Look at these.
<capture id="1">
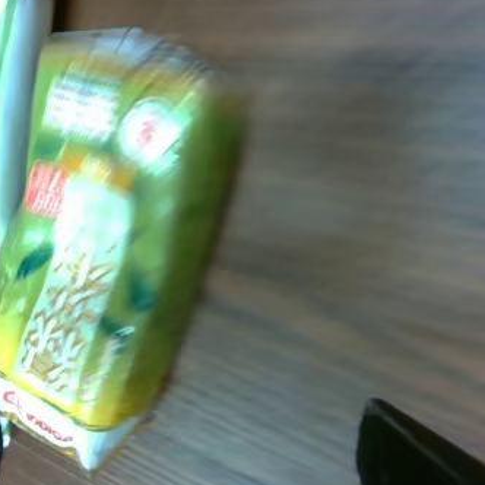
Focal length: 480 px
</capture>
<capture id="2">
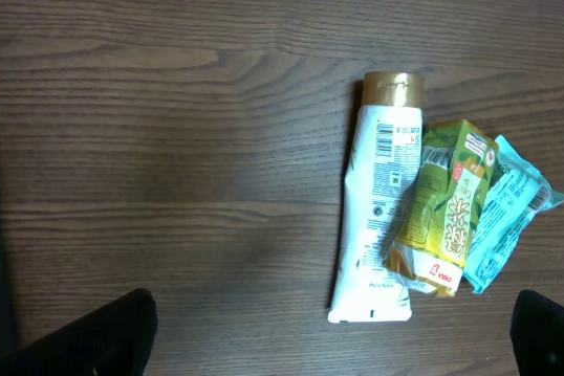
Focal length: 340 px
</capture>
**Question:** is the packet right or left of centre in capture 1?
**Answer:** Left.

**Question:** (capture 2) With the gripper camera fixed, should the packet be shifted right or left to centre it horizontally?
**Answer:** Left.

